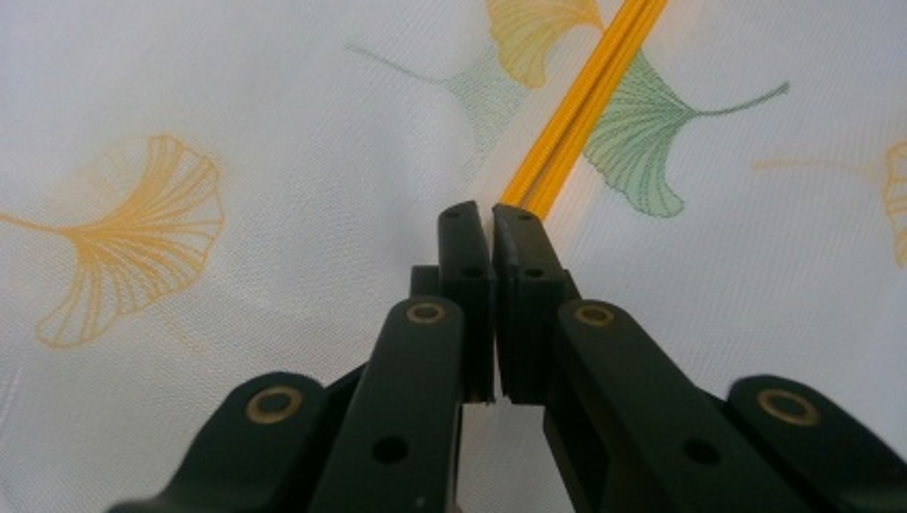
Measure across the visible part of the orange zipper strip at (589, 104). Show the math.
Real size ≈ 1.1 cm
Endpoints: (568, 92), (603, 113)
Size in the image = √((603 - 568)² + (113 - 92)²) = 41 px
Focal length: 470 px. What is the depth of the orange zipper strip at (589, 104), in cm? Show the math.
Depth = focal length × real size / size in the image = 470 × 1.1 / 41 = 12.6 cm
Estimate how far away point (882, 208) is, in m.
0.12
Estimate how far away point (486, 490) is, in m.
0.11
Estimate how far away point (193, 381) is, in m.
0.12
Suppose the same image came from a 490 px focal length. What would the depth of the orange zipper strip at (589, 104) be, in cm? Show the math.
Depth = focal length × real size / size in the image = 490 × 1.1 / 41 = 13.1 cm
